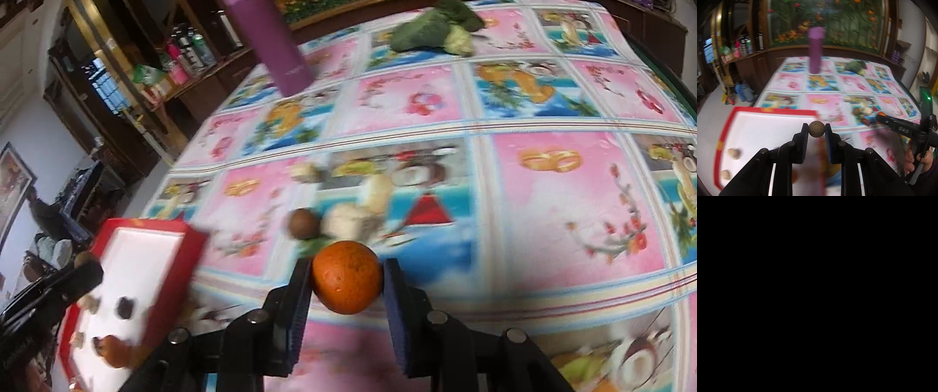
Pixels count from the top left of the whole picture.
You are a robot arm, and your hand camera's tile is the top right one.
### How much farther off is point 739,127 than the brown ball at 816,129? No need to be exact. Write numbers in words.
eight centimetres

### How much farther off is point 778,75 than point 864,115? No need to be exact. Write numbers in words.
fourteen centimetres

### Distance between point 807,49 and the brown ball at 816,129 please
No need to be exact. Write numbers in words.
one hundred twenty-seven centimetres

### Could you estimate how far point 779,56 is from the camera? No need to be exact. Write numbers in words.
one hundred eighteen centimetres

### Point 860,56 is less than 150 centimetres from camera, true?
yes

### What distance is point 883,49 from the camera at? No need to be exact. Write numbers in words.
one hundred three centimetres

